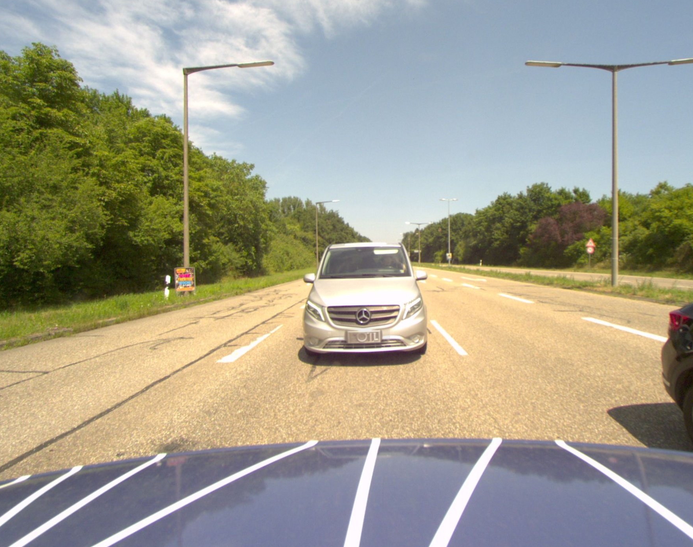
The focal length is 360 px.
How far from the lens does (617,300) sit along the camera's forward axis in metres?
11.7

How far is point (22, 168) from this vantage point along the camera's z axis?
11228 mm

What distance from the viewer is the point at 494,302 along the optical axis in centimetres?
1213

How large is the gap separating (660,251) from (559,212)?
54.4 ft

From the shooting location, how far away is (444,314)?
397 inches

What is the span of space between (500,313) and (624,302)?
16.4ft

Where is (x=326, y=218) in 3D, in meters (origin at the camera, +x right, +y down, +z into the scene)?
(-3.93, -12.31, 79.17)

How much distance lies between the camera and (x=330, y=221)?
78.1 m

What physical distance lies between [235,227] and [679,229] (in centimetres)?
3570

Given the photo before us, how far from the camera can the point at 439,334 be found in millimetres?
7586

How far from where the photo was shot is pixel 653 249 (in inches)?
1130

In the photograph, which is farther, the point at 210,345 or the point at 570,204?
the point at 570,204

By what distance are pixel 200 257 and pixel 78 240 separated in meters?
13.7

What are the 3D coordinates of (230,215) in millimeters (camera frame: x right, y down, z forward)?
(-9425, -4820, 30419)

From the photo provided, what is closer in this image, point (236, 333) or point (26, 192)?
point (236, 333)

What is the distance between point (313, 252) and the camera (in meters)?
66.9

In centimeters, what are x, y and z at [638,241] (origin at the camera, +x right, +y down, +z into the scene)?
(2817, -303, 3196)

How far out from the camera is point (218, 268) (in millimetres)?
26662

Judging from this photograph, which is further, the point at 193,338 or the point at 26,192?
the point at 26,192

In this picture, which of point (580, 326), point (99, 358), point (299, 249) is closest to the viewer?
point (99, 358)

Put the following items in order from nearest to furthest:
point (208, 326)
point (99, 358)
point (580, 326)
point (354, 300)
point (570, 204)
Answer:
point (354, 300) → point (99, 358) → point (580, 326) → point (208, 326) → point (570, 204)

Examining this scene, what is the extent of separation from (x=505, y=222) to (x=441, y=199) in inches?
879

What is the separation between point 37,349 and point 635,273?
109ft
